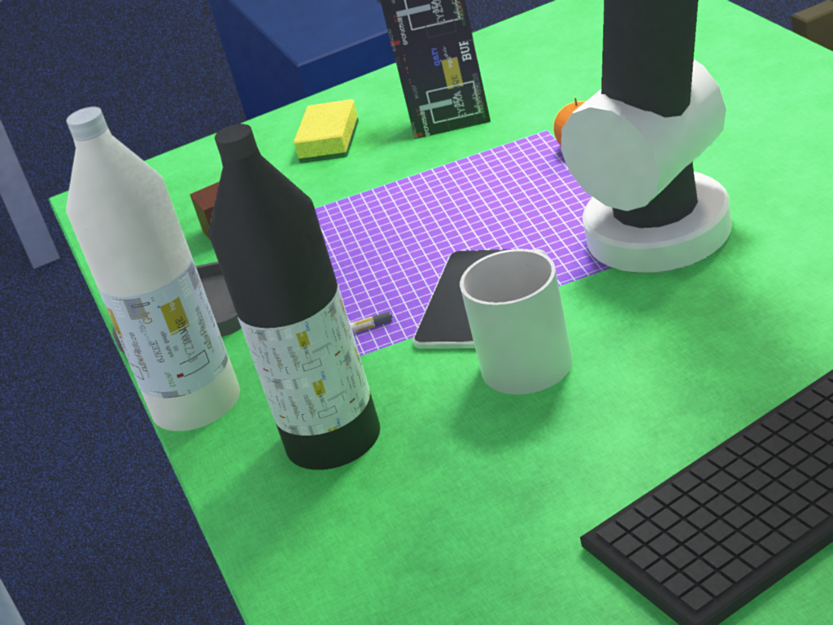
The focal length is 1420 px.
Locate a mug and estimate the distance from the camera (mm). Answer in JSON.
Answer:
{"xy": [517, 328], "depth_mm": 1224}

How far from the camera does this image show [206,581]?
2309 millimetres

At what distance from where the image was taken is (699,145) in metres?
1.344

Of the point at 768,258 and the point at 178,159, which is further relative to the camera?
the point at 178,159

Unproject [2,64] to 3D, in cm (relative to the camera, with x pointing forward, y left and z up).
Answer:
(443.3, 128.9, 77.2)

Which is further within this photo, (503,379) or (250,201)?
(503,379)

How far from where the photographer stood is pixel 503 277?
1.291 m

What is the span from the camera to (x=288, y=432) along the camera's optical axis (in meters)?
1.228

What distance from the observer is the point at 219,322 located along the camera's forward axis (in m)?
1.439

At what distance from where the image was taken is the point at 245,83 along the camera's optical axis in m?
3.310

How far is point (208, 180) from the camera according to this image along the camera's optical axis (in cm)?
174.2

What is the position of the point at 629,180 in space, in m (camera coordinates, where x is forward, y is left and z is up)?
(1.325, -0.198, 0.123)

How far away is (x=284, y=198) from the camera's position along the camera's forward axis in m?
1.117

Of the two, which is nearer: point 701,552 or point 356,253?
point 701,552

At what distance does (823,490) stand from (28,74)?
367.4 centimetres

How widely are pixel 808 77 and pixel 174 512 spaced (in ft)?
4.459

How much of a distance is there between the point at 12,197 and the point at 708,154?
206.8cm

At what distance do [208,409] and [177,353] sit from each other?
0.232ft
